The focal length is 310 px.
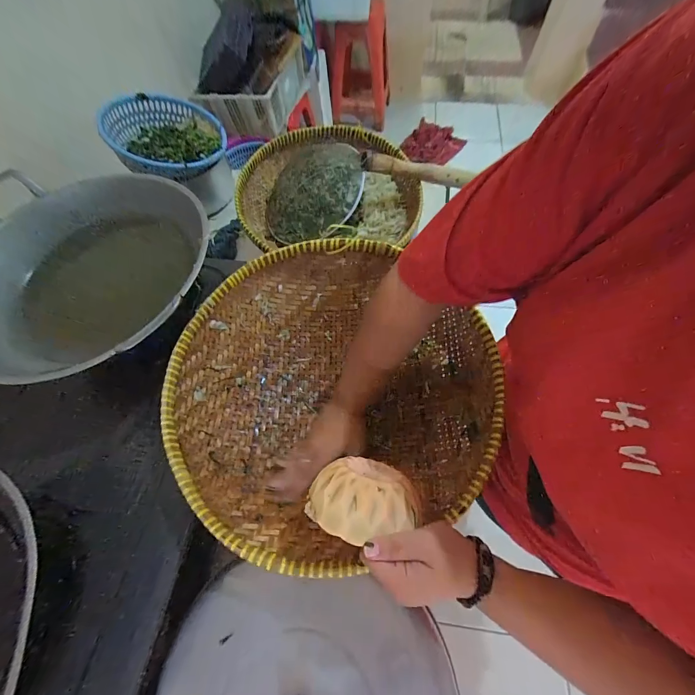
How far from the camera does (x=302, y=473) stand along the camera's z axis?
444 millimetres

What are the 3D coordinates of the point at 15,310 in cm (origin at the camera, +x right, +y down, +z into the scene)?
(-48.7, -5.5, 46.0)

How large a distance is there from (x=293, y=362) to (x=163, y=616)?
374 mm

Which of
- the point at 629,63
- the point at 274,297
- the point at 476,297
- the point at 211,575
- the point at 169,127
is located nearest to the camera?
the point at 629,63

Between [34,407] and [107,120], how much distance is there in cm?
69.6

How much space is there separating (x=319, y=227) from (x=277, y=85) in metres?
0.861

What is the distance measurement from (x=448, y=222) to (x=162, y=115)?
2.944 feet

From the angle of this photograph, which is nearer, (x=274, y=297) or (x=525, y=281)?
(x=525, y=281)

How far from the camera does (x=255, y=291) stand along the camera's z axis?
0.527 m

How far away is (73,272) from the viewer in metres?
0.516

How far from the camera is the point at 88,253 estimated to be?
1.743 feet

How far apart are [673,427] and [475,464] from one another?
0.249 metres

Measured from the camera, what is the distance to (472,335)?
469 mm

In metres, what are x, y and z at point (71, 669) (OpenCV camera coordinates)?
(-0.315, 0.367, 0.357)

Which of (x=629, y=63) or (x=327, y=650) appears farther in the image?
(x=327, y=650)

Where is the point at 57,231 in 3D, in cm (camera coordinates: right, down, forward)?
(-48.0, -19.2, 51.9)

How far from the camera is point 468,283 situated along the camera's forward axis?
322 millimetres

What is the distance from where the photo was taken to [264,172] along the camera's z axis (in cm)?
67.7

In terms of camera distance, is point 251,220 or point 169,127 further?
point 169,127

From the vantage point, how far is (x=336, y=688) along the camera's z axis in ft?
1.147

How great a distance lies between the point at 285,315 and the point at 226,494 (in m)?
0.288

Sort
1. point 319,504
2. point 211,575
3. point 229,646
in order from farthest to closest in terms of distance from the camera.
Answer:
point 211,575, point 229,646, point 319,504

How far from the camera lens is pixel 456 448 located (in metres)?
0.433
